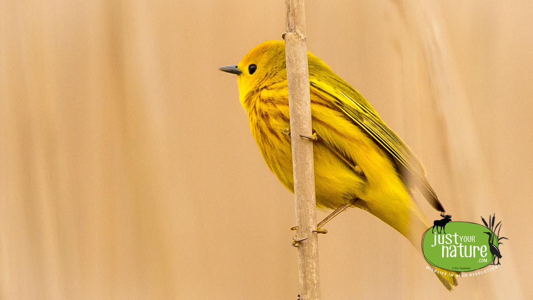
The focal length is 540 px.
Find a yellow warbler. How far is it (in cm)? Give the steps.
Pixel: (337, 143)
Opposite edges: (244, 59), (457, 283)
Apparent span = sqrt((457 - 244)^2 + (283 - 59)^2) = 309 px
Real span: about 11.2 cm
Distance = focal length * real span / apparent span = 540 * 11.2 / 309 = 19.6 cm
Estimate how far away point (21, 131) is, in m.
0.200
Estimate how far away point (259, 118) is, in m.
0.196
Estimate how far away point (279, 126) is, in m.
0.192
